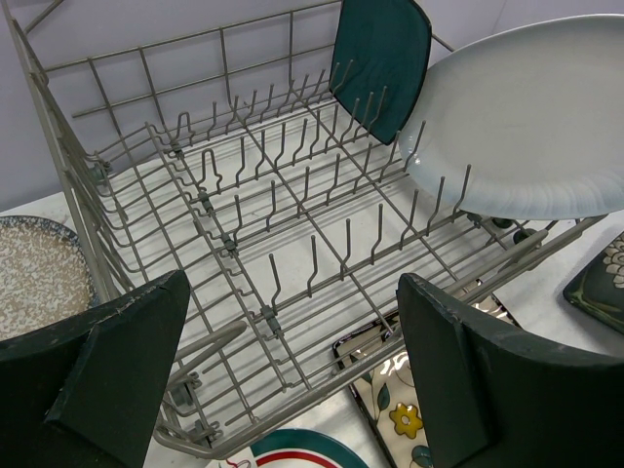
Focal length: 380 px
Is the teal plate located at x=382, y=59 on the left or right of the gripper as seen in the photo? right
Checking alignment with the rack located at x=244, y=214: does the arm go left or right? left
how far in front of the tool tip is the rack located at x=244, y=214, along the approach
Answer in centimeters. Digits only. 27.8
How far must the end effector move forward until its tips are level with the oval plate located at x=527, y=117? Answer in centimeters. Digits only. 27.2
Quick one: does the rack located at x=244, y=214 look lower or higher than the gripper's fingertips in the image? higher
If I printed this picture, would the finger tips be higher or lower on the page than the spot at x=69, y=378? higher
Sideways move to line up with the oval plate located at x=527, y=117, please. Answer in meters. right: 0.239
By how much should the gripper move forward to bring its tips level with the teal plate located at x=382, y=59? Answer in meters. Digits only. 0.417
